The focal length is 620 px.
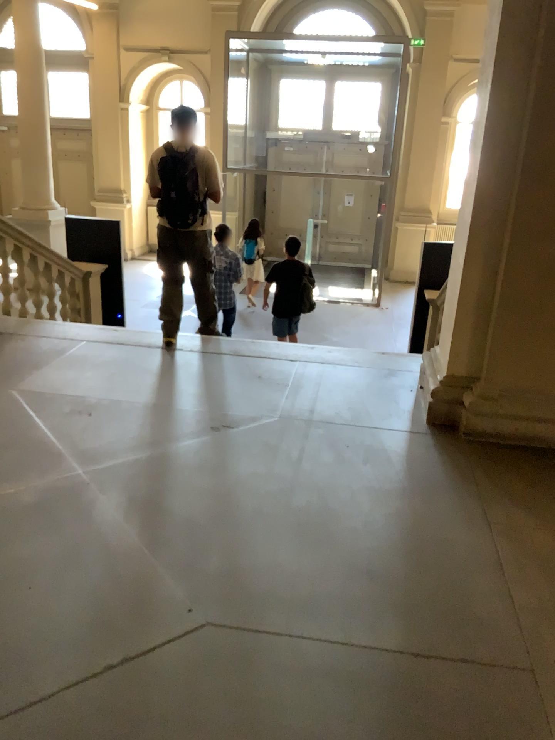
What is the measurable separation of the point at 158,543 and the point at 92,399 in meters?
1.48

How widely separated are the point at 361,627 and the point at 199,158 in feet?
11.4

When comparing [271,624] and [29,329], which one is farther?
[29,329]

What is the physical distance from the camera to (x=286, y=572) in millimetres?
2275

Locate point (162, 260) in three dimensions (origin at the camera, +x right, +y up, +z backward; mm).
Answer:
(-872, 775, -4738)

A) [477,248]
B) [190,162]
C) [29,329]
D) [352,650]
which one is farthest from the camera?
[29,329]

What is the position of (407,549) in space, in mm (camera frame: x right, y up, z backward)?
(515, -736, -2443)

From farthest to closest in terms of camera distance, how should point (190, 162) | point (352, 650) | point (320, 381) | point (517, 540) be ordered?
point (190, 162)
point (320, 381)
point (517, 540)
point (352, 650)

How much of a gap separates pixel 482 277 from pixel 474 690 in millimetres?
2107

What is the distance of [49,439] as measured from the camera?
3.14 meters

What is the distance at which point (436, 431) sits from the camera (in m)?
3.46

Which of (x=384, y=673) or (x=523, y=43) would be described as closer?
(x=384, y=673)

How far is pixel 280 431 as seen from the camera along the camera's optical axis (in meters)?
3.39

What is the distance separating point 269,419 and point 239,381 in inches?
23.1

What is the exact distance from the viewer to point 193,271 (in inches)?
187

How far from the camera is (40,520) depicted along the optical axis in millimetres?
2500

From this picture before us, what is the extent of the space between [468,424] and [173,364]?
200 centimetres

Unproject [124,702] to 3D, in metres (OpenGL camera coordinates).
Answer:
(-0.42, -0.94, -1.71)

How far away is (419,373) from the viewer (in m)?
4.22

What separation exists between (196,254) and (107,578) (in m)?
2.97

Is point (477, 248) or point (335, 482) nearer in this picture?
point (335, 482)

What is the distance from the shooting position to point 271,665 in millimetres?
1868

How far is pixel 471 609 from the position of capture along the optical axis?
213cm
